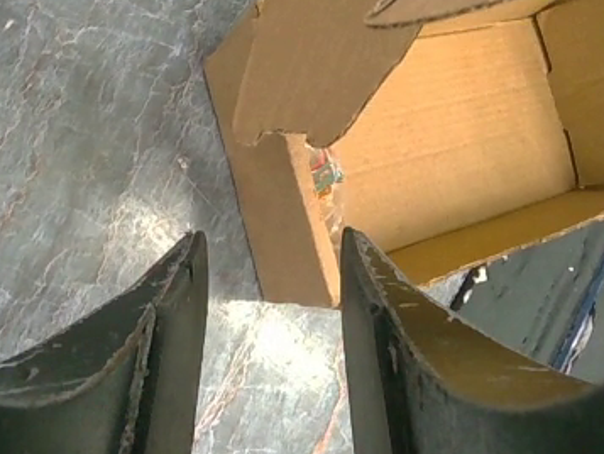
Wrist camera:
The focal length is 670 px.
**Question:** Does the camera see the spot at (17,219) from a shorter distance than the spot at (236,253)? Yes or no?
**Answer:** yes

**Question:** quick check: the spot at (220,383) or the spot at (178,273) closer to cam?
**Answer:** the spot at (178,273)

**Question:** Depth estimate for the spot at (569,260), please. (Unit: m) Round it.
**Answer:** approximately 0.32 metres

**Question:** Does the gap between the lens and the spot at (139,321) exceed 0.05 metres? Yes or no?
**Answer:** yes

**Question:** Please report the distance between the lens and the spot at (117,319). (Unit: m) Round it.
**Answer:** approximately 0.10 metres

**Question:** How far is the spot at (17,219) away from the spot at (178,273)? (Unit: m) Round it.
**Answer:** approximately 0.11 metres

